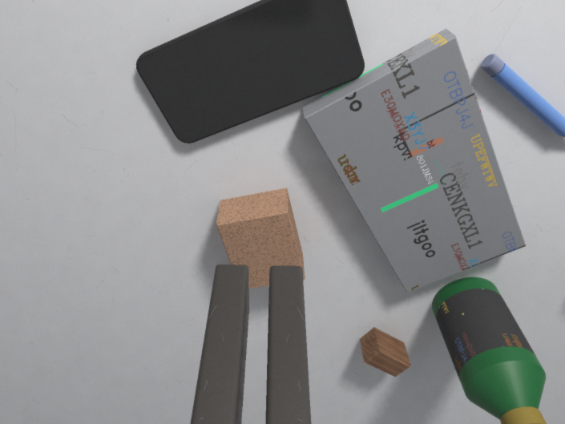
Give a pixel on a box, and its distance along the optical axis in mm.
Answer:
[260,233], 345 mm

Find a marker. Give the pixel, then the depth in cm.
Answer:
(526, 94), 30.8 cm

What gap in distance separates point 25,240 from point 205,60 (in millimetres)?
234

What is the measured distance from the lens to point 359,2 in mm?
283

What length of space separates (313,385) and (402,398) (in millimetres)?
113

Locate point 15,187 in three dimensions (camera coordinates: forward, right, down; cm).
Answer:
(35.7, -21.4, -1.9)

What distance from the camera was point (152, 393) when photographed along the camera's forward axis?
1.715ft

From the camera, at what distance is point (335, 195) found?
1.205 feet

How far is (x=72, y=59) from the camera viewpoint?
0.985 feet

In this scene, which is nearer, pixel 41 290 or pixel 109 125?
pixel 109 125

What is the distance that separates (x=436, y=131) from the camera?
0.313 metres

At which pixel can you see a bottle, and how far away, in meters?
[490, 353], 0.357 meters

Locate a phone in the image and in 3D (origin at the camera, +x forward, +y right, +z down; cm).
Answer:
[252, 63], at (29.6, -2.0, -9.8)

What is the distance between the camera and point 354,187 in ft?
1.110

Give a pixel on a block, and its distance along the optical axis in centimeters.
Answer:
(385,352), 43.9 centimeters

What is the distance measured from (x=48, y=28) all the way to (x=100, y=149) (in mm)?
88

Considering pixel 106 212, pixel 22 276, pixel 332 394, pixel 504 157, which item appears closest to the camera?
pixel 504 157

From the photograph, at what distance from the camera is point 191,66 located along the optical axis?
296 millimetres

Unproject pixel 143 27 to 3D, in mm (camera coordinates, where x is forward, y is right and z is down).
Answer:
(289, -90, -120)

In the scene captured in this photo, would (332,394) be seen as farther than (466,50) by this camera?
Yes

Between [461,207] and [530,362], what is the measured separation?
13.2 cm

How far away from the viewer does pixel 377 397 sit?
535mm
